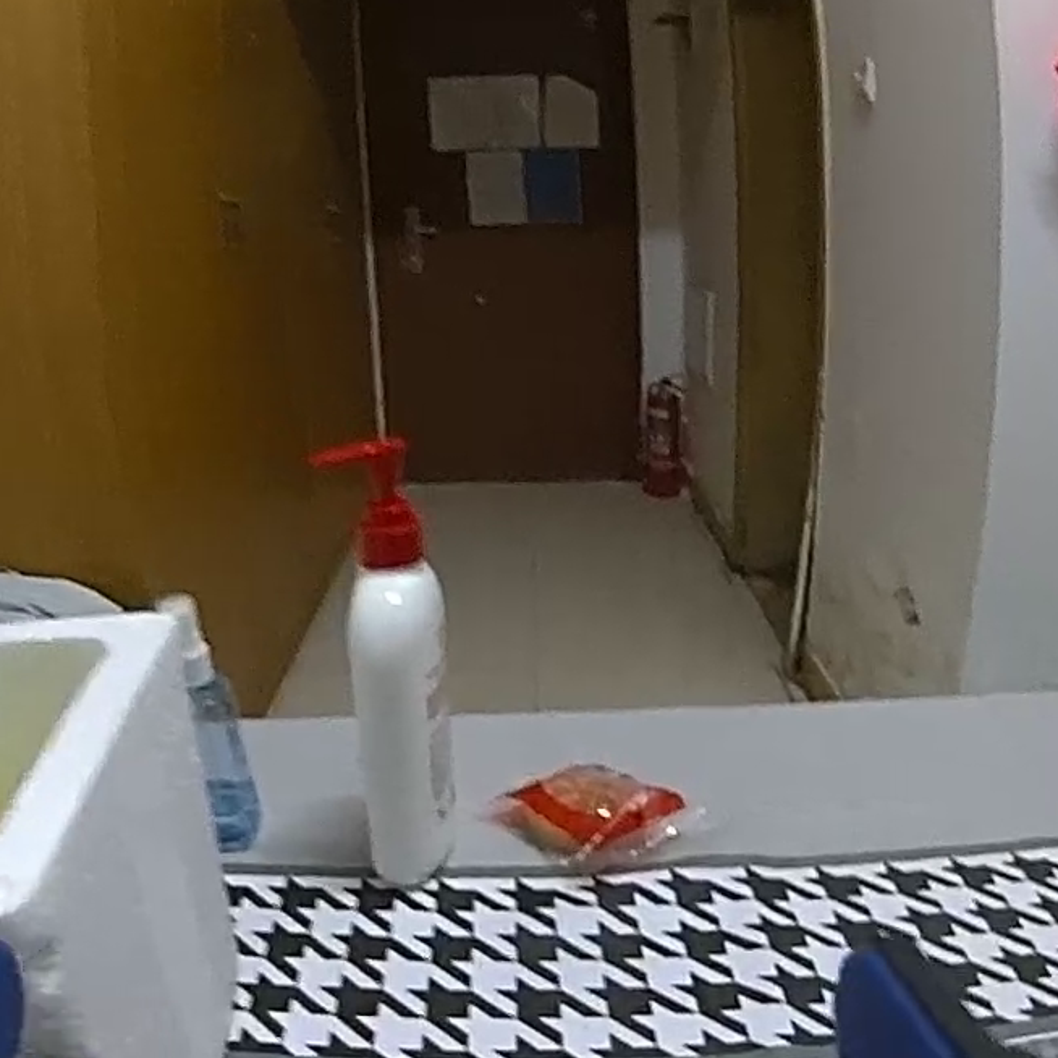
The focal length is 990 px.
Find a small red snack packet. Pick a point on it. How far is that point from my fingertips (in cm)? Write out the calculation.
Where the fingertips would meet: pixel (434, 928), depth ≈ 12.9 cm
Small red snack packet: pixel (589, 812), depth ≈ 45.9 cm
Ahead = object depth − fingertip depth = 45.9 − 12.9 = 33.0 cm
Right of the fingertips ≈ 7.6 cm
Down from the fingertips ≈ 3.8 cm
Distance = √(ahead² + right² + down²) = √(33.0² + 7.6² + 3.8²) = 34.1 cm
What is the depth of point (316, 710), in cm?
227.9
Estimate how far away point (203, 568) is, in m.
1.848
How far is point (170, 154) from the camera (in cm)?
155.9
